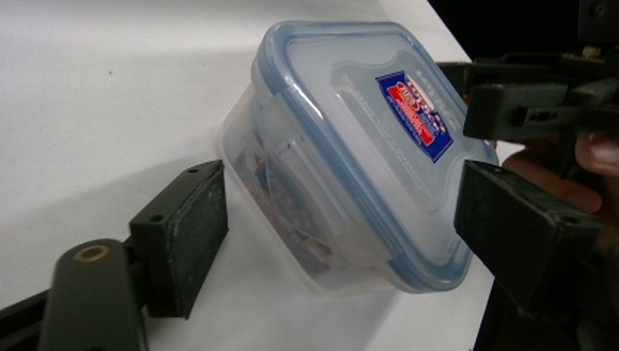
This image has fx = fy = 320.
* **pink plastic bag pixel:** Not found.
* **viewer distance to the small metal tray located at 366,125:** Small metal tray not visible.
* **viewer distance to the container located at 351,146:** 9cm.
